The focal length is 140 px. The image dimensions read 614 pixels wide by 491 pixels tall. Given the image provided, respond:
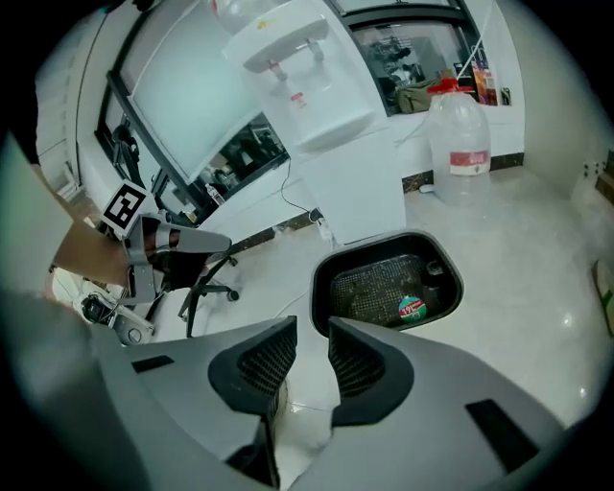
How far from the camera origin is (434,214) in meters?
0.511

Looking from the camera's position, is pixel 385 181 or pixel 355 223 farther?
pixel 355 223

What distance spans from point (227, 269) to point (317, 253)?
0.803 meters

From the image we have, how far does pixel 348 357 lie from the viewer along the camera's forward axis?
7.8 centimetres

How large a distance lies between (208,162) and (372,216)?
1373mm

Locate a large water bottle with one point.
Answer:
[460,145]

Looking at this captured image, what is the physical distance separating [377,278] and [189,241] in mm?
354

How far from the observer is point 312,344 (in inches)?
16.19

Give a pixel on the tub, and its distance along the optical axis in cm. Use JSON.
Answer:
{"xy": [389, 279], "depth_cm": 29.3}

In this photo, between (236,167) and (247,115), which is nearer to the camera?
(247,115)

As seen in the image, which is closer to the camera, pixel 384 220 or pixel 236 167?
pixel 384 220

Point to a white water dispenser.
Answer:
(317, 106)

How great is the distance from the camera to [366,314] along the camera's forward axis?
27.2 centimetres

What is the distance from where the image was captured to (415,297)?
9.27 inches

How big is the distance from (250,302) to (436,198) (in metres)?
1.065

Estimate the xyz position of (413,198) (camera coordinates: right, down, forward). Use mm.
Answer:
(538, -247, 637)

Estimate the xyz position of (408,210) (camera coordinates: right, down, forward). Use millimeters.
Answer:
(471, -167, 600)

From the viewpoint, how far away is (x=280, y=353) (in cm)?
8.4

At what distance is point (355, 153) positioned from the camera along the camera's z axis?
0.366 meters

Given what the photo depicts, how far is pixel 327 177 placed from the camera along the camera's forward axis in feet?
1.411
